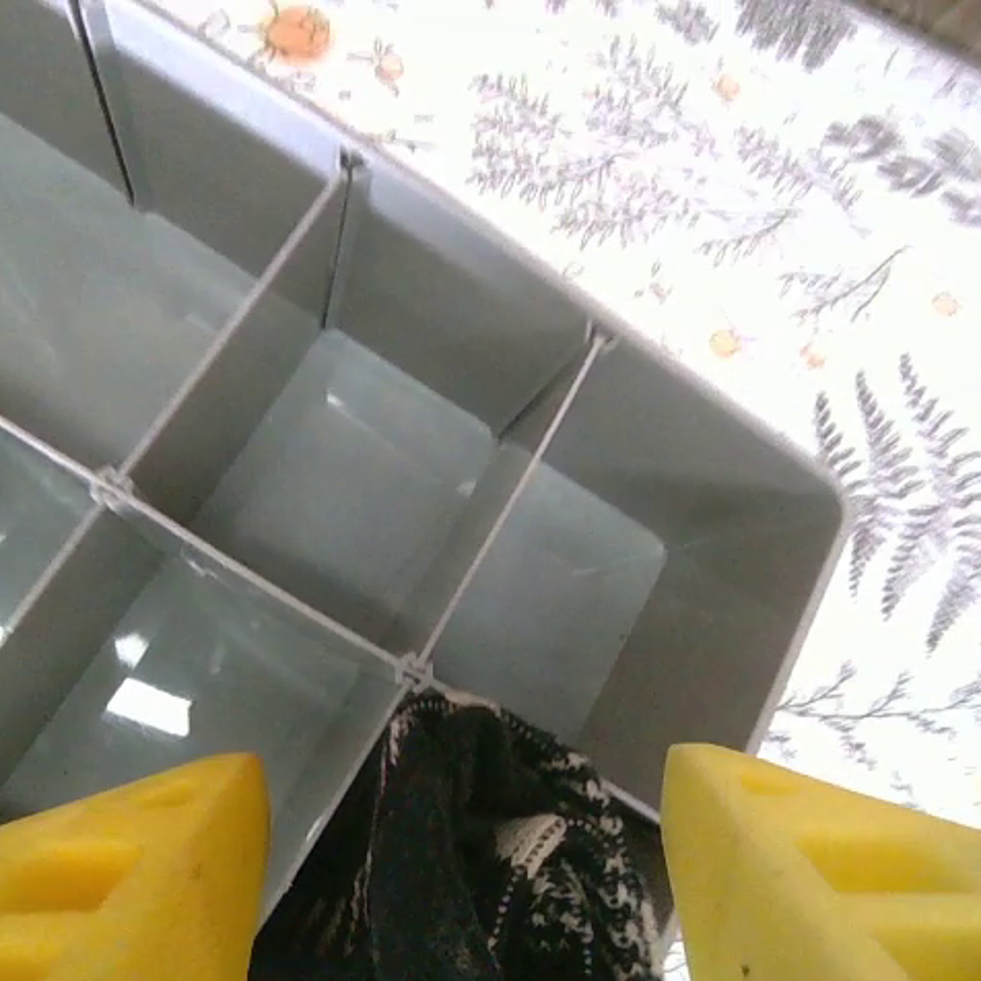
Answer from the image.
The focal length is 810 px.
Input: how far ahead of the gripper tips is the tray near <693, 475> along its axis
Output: The tray near <693, 475> is 10.3 centimetres ahead.
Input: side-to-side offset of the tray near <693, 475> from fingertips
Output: 5.5 centimetres right to line up with the tray near <693, 475>.
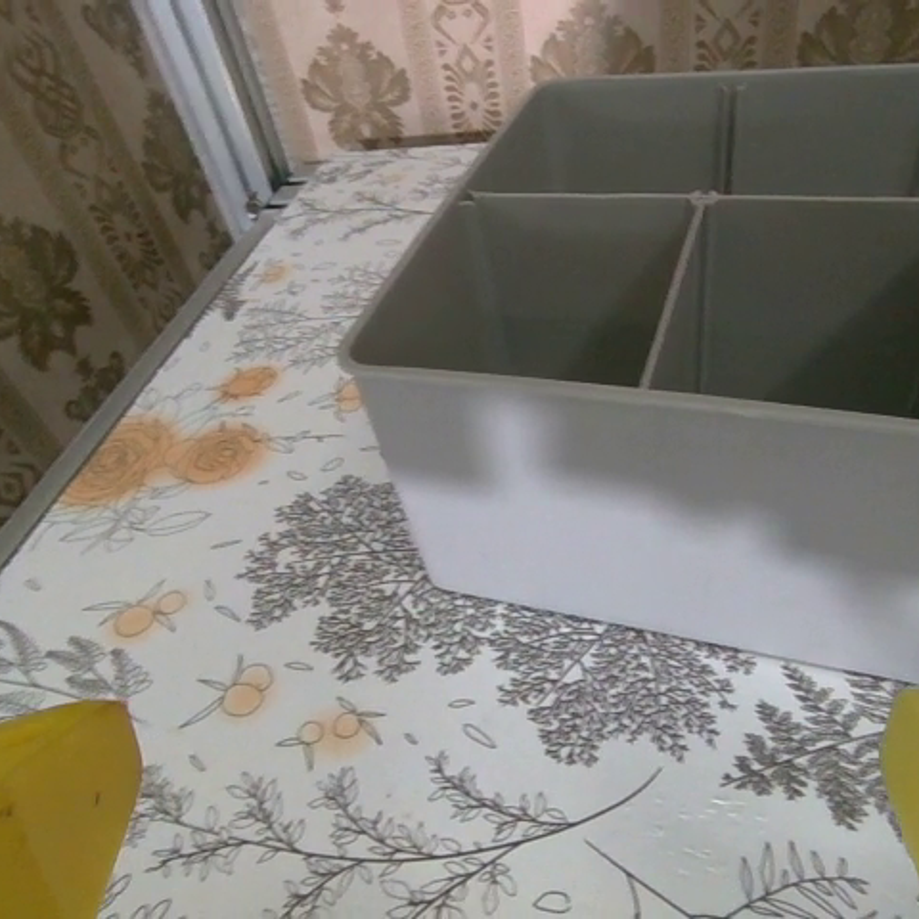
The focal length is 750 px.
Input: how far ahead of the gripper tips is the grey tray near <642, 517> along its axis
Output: The grey tray near <642, 517> is 6.2 centimetres ahead.
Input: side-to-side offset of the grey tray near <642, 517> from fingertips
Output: 2.8 centimetres right to line up with the grey tray near <642, 517>.
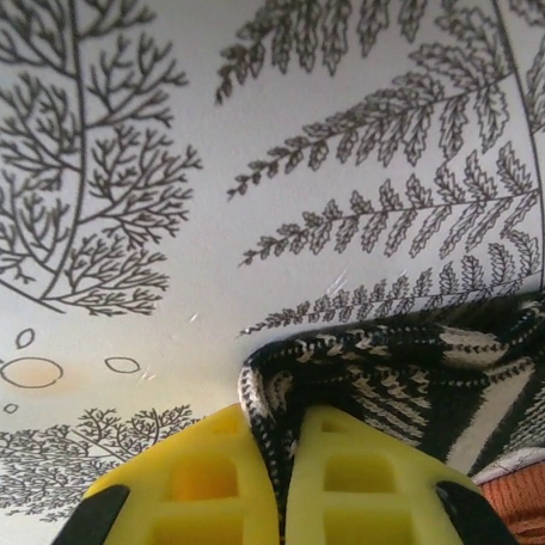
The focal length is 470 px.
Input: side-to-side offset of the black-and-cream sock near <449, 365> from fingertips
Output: 3.2 centimetres right to line up with the black-and-cream sock near <449, 365>.
